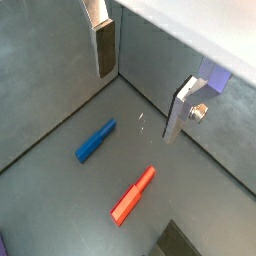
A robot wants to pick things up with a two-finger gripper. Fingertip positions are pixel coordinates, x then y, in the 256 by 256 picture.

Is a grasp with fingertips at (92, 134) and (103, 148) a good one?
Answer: Yes

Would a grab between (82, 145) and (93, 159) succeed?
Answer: Yes

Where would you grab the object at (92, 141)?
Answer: [[90, 134], [105, 149]]

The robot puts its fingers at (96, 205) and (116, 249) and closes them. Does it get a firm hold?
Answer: No

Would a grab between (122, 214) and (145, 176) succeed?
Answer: No

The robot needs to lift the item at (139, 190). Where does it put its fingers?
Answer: [[126, 183], [143, 206]]

